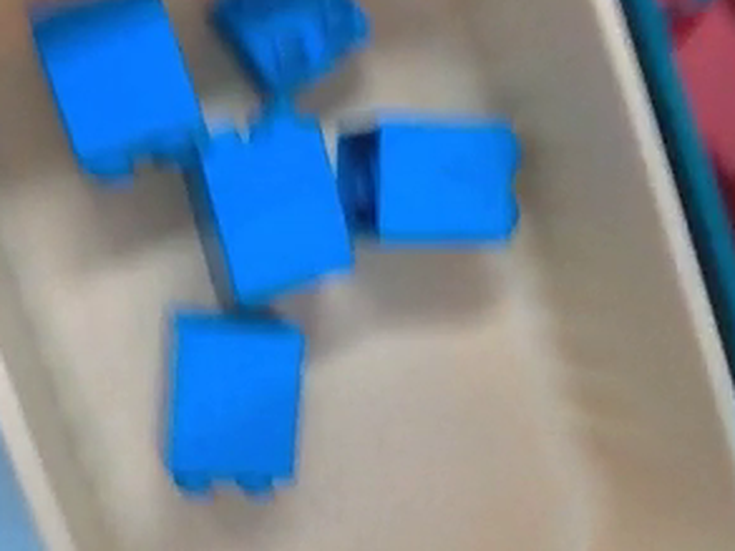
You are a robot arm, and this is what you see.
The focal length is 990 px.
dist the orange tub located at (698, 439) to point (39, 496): 17.5 centimetres.
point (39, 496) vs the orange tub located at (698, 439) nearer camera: Point (39, 496).
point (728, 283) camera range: 25.2 centimetres.
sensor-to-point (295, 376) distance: 25.1 centimetres.
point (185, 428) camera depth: 24.2 centimetres.
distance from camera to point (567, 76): 26.4 centimetres.
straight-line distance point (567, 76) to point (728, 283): 6.6 centimetres.
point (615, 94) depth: 24.6 centimetres.
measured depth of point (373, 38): 28.2 centimetres.
